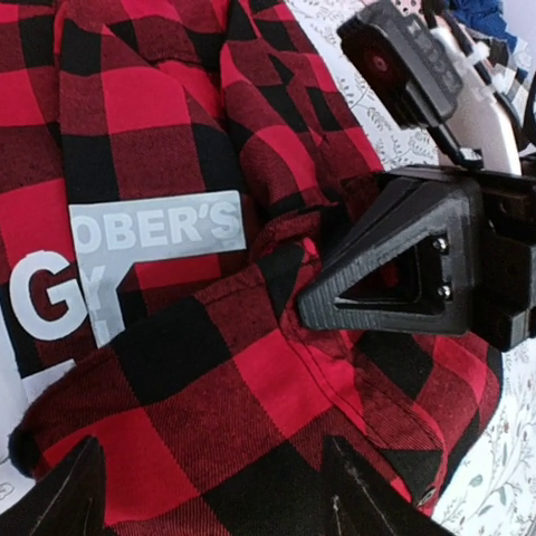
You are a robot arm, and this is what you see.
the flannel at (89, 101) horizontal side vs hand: Left
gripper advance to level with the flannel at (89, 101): 11.6cm
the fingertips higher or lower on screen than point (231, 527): Higher
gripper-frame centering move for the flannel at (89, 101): Left by 5.8cm, up by 8.6cm
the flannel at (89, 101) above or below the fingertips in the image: Above
